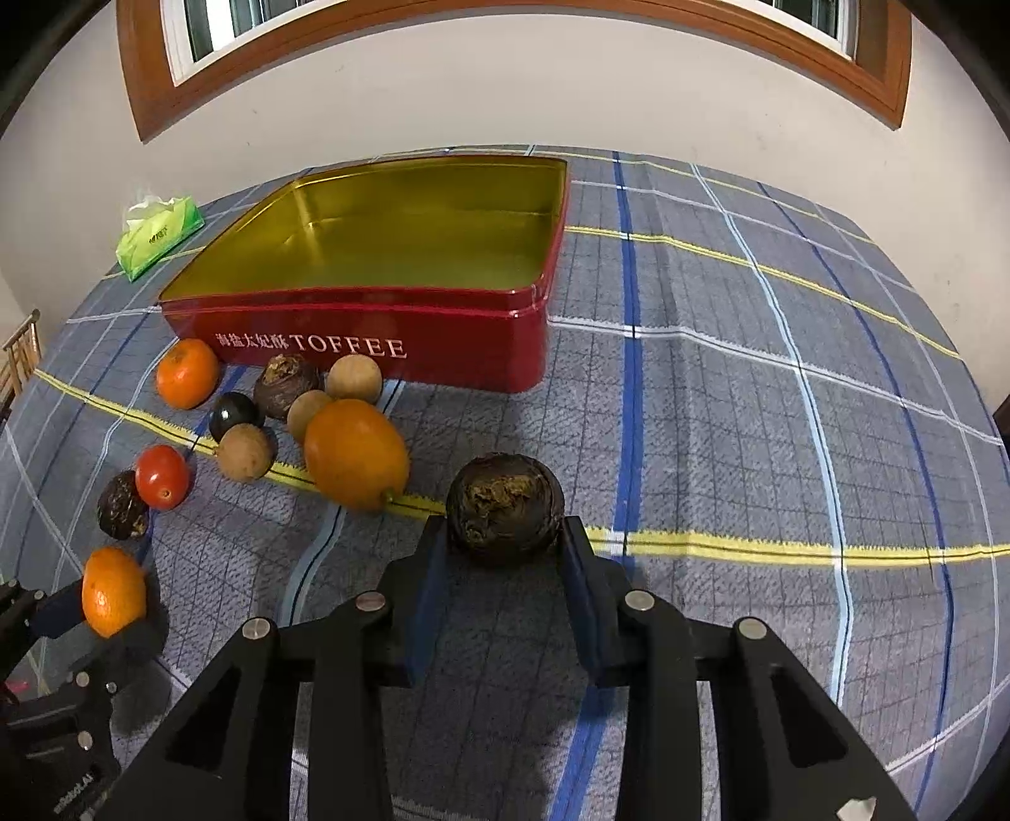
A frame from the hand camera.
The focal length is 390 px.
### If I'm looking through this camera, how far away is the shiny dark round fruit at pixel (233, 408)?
14.3 centimetres

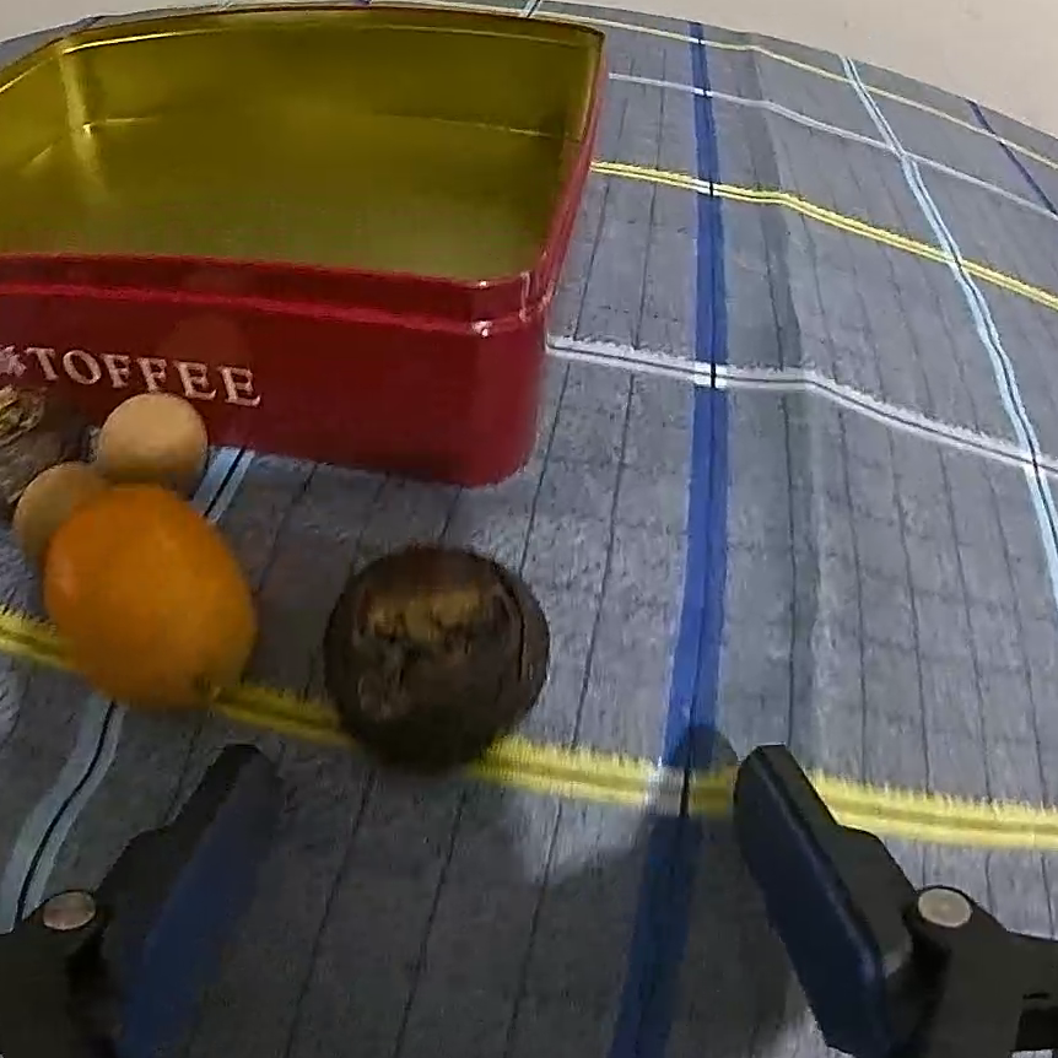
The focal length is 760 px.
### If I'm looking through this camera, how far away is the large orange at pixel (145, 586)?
10.8 centimetres

